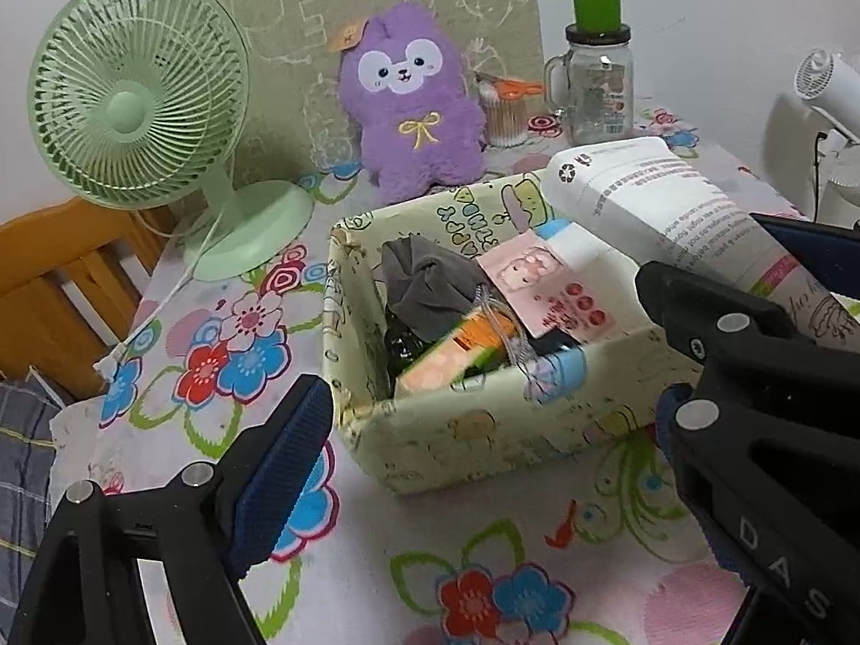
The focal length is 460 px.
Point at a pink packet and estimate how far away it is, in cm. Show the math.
Location: (546, 294)
Edge pixels: (517, 314), (574, 271)
Span in the image = sqrt((574 - 517)^2 + (314 - 271)^2) = 71 px
Real span ≈ 4.0 cm
Depth = focal length * real span / span in the image = 460 * 4.0 / 71 = 25.9 cm
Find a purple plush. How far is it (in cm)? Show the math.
Location: (401, 88)
Edge pixels: (358, 122), (463, 82)
Span in the image = sqrt((463 - 358)^2 + (122 - 82)^2) = 112 px
Real span ≈ 12.0 cm
Depth = focal length * real span / span in the image = 460 * 12.0 / 112 = 49.3 cm
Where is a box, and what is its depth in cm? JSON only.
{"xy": [583, 395], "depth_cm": 20.0}
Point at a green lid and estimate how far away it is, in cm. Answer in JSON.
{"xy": [596, 4], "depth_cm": 42.0}
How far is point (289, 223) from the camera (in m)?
0.469
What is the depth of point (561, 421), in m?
0.210
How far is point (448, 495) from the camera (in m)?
0.241
